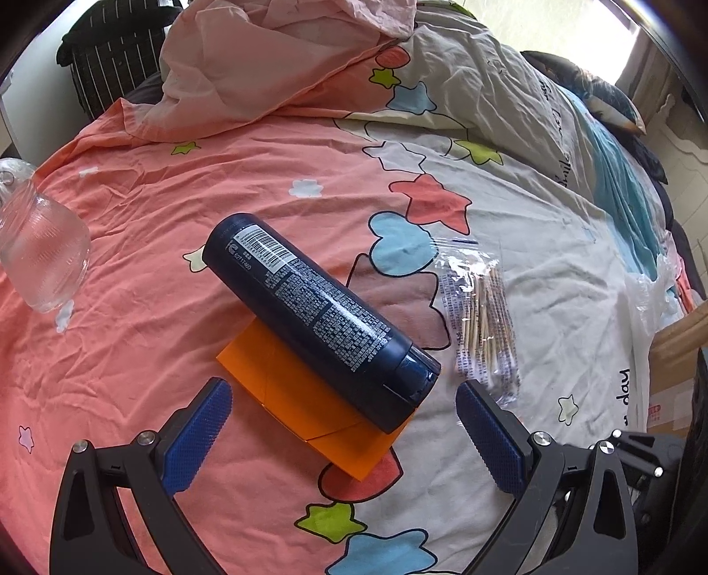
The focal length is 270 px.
Query: Roughly how far is the spot at [291, 293] from the spot at [110, 303] in the actual scene?
Result: Around 0.159 metres
Query: What's the camera depth reading for the spot at [285, 415]?
Result: Around 0.124 metres
Query: Which sits further from the lens, the spot at [530, 225] or the dark bottle located at [319, 316]?
Result: The spot at [530, 225]
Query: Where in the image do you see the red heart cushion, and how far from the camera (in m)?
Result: Not in frame
Query: Does the photo show an orange box?
Result: Yes
